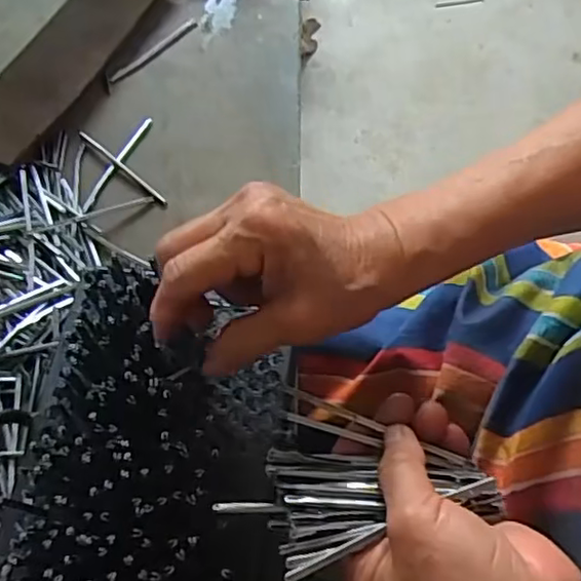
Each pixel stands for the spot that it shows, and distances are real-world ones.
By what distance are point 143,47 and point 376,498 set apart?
463mm

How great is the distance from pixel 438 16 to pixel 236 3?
2.745ft

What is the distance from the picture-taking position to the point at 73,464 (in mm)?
327

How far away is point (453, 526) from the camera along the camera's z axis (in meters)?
0.27

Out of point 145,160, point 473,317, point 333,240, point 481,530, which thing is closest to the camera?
point 481,530

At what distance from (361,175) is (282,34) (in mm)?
580

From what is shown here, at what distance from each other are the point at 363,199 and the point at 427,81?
30.9cm

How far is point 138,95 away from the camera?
579 millimetres

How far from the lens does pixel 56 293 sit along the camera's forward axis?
487mm

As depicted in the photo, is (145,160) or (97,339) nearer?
(97,339)

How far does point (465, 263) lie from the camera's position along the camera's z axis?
32.6 cm

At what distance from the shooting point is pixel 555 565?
10.89 inches

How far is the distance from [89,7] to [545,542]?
573 mm

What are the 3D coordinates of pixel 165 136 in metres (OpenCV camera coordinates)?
(-0.109, -0.135, 0.563)

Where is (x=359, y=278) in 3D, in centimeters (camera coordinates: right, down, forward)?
(3.3, -0.6, 30.7)

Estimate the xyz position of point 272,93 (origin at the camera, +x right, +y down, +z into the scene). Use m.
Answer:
(-0.016, -0.178, 0.583)

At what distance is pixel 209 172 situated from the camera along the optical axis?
1.809 ft

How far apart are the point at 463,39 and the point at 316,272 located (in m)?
1.17

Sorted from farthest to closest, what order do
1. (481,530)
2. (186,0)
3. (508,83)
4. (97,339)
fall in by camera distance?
(508,83) → (186,0) → (97,339) → (481,530)

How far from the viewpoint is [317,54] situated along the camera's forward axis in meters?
1.27

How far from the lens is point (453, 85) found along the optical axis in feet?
4.10

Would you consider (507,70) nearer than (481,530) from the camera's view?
No

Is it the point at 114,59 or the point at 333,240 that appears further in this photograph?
the point at 114,59
